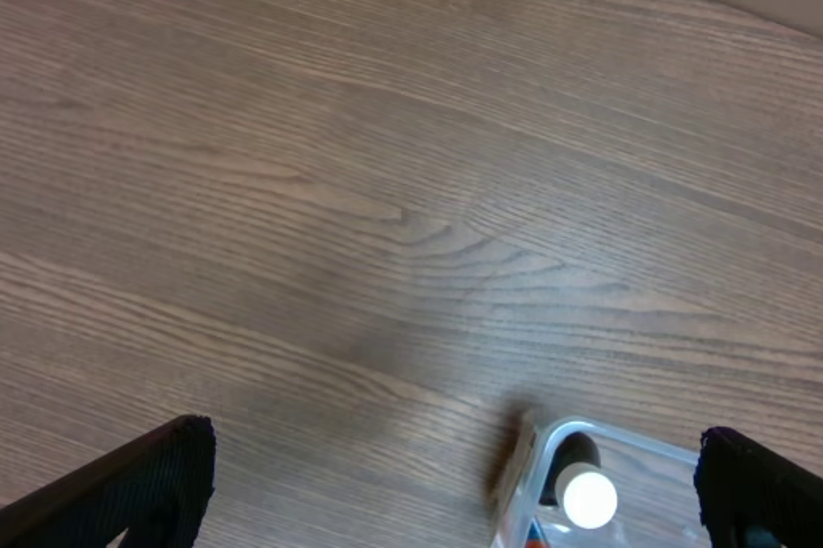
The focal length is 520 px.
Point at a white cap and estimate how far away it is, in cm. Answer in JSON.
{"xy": [585, 491], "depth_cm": 27.9}
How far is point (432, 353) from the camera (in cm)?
39.3
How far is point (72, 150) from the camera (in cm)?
38.7
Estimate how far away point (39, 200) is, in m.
0.381
